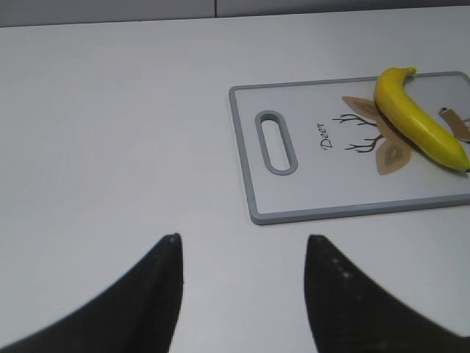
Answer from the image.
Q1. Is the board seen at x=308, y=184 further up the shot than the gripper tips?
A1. Yes.

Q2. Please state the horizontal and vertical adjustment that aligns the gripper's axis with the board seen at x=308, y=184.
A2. 7.8 cm to the right / 9.3 cm down.

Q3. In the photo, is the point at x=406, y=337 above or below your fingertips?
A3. Below.

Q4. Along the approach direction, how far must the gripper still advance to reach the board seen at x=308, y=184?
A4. 27.7 cm.

